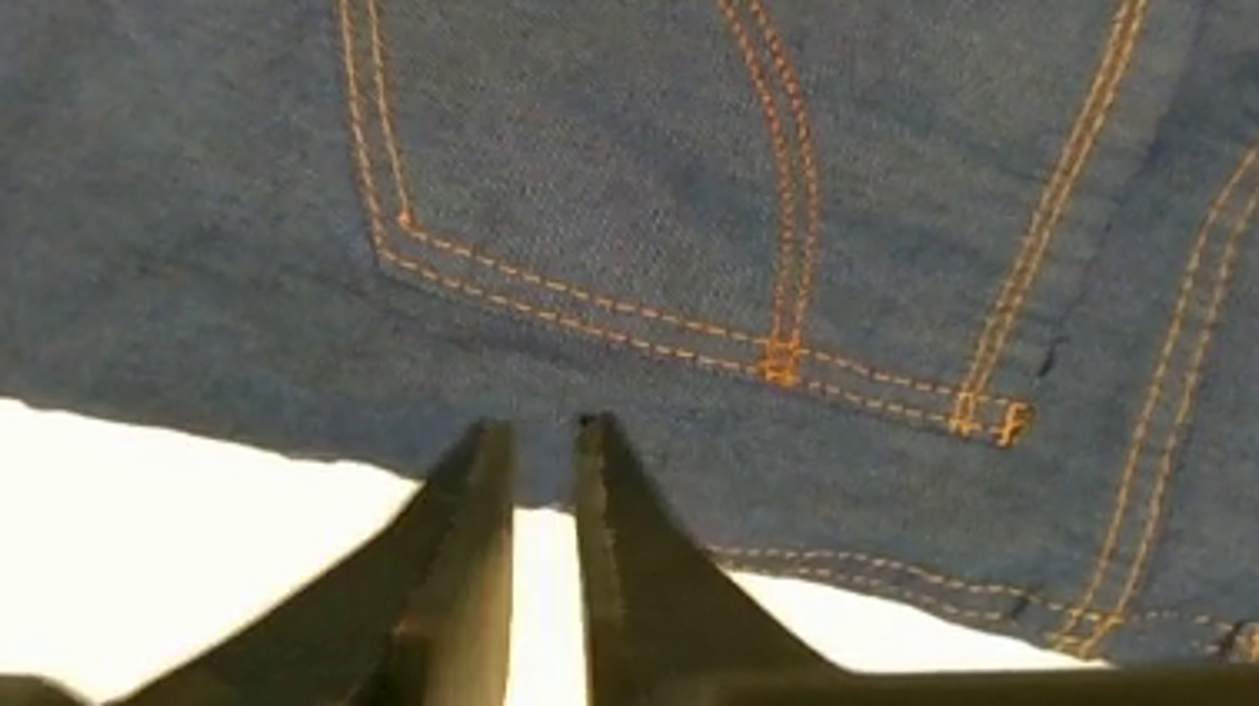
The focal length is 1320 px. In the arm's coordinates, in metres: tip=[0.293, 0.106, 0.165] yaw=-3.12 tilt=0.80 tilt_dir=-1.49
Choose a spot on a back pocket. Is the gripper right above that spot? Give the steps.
Back pocket: pixel (754, 31)
Going straight down, the gripper lands at: (601, 328)
Error right in the image: about 0.029 m
Error up in the image: about 0.055 m
Image right, in the arm's axes = (cos(yaw), sin(yaw)) = (cos(-3.12), sin(-3.12)) = (-1.000, -0.022)
Image up, in the arm's axes = (-sin(yaw), cos(yaw)) = (0.022, -1.000)
Move = error right * image right + error up * image up = 0.029 * (-1.000, -0.022) + 0.055 * (0.022, -1.000) = (-0.028, -0.056) m
Goal = tip + move = (0.293, 0.106) + (-0.028, -0.056) = (0.265, 0.050) m
Distance to move = sqrt((-0.028)^2 + (-0.056)^2) = 0.063 m
Lined up (within 0.02 m)? 0.063 >= 0.02, so no
